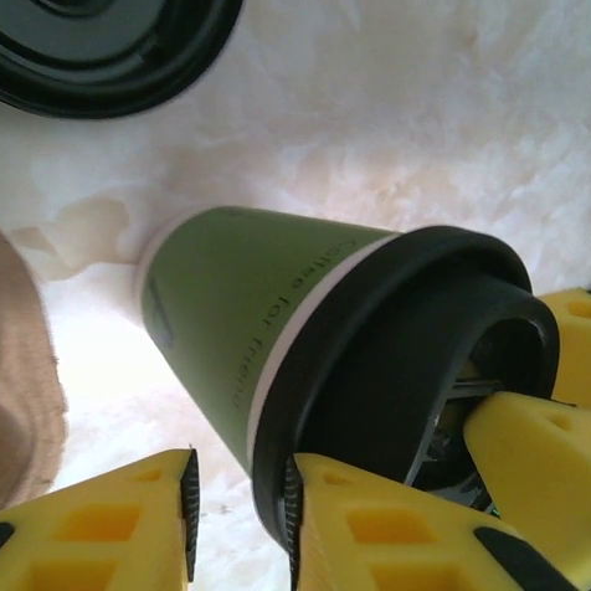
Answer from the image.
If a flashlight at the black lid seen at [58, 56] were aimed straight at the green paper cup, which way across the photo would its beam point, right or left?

Right

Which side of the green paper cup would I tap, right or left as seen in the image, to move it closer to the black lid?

Right

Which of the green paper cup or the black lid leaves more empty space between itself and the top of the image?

The green paper cup

